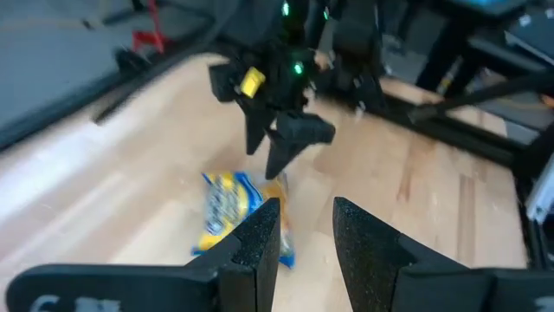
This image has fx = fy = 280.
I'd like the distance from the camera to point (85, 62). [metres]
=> 2.067 meters
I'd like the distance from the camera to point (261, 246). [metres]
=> 0.067 meters
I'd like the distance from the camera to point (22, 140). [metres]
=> 0.415 meters
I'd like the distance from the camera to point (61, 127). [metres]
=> 0.453 meters
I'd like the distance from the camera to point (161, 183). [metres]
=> 0.408 meters
